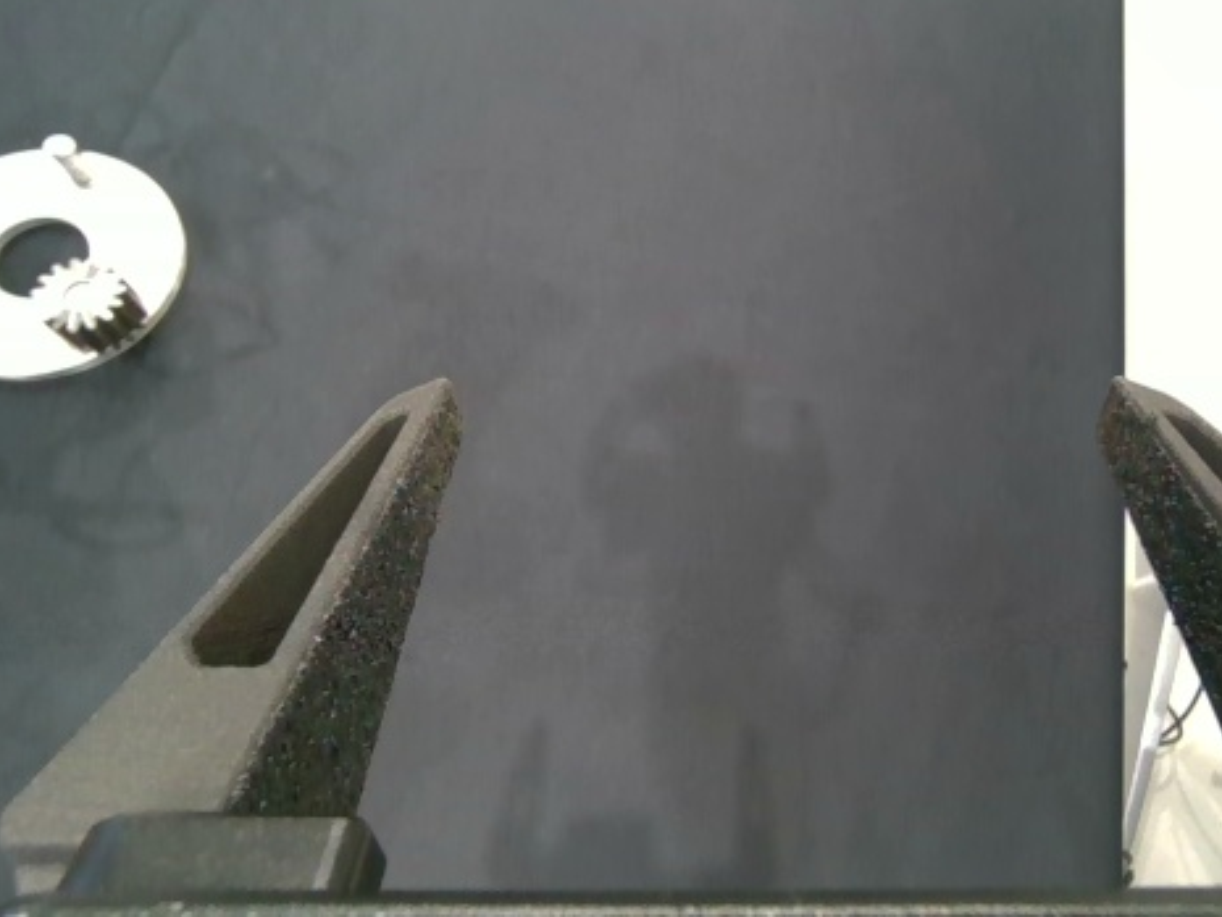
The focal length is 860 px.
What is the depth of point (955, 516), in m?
0.481
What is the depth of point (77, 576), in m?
0.411
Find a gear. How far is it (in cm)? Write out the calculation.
Position in the image: (85, 295)
Endpoints: (59, 335), (119, 276)
Size in the image = √((119 - 59)² + (335 - 276)²) = 84 px
True size ≈ 4.1 cm
Depth = focal length × true size / size in the image = 860 × 4.1 / 84 = 42.0 cm
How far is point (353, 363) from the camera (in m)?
0.466
